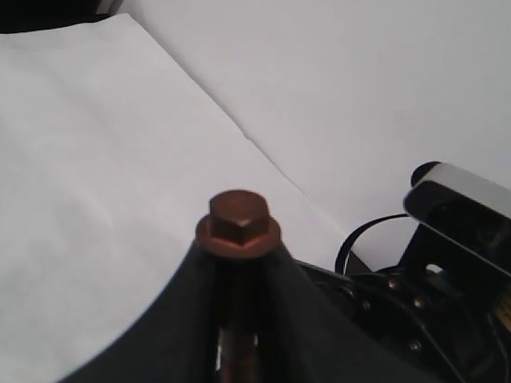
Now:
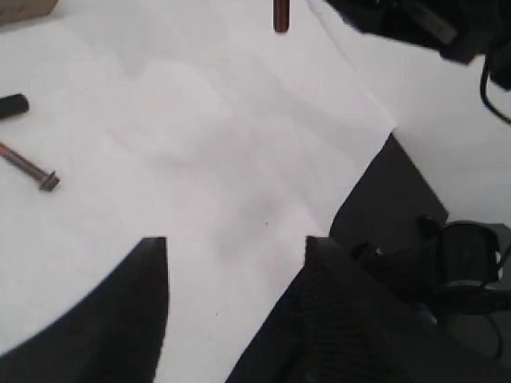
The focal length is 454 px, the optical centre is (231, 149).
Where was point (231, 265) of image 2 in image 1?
out of view
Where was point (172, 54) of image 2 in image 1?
[94, 241]
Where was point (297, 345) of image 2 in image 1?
out of view
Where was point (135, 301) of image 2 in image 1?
on the gripper
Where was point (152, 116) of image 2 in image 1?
[73, 331]
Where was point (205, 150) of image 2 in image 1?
hidden
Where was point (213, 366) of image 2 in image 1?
out of view
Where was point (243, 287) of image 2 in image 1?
out of view
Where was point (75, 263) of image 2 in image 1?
out of view
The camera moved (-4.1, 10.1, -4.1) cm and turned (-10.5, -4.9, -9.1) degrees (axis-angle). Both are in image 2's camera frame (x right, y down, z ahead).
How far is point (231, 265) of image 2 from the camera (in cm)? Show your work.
Same point in image 1: out of view, so can't triangulate
Estimated depth ≈ 48.0 cm
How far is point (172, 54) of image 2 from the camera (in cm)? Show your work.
Same point in image 1: (94, 241)
Lens distortion: small
With the camera's turn undone = (94, 241) rotated by (10.5, 4.9, 9.1) degrees = (131, 137)
Parallax in y = 137 - 54 = 83 px
Pixels from centre = 137 - 149 = -12 px
Depth = (focal length * move down - pixels from centre * move ahead) / parallax = (454 * 10.1 - (-12) * (-4.1)) / 83 = (4585.4 - 49.2) / 83 = 4536.2 / 83 = 54.7 cm
